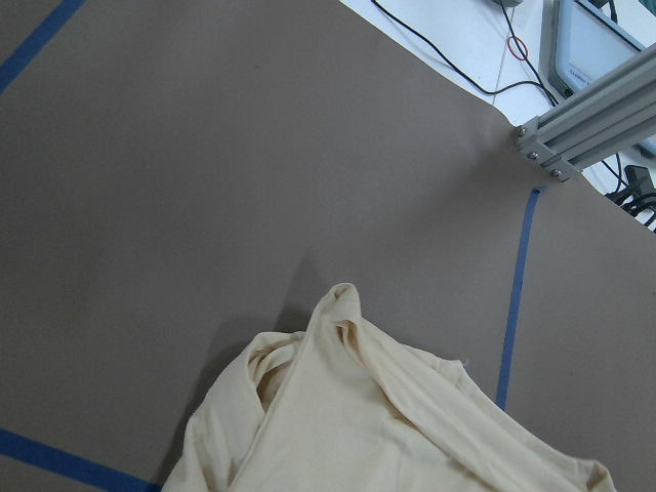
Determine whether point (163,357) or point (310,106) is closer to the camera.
point (163,357)
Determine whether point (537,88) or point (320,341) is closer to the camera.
point (320,341)
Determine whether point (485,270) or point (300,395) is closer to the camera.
point (300,395)
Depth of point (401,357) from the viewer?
33.7 cm
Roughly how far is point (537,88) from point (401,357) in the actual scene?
55.7 cm
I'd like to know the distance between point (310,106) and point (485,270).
19.8 cm
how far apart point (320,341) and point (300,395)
3.6 cm
